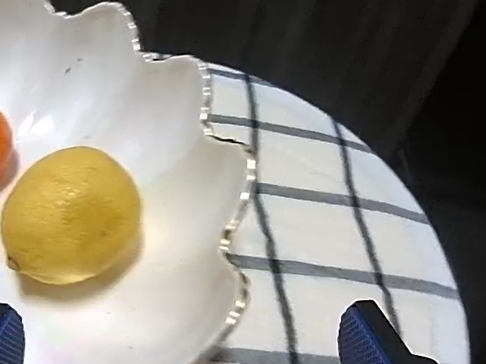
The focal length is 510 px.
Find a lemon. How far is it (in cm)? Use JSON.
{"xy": [70, 220], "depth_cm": 19.1}
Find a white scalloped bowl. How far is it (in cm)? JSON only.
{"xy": [111, 345], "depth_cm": 20.3}
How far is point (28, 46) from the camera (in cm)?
28.1
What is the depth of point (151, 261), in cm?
22.4
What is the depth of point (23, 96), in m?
0.28
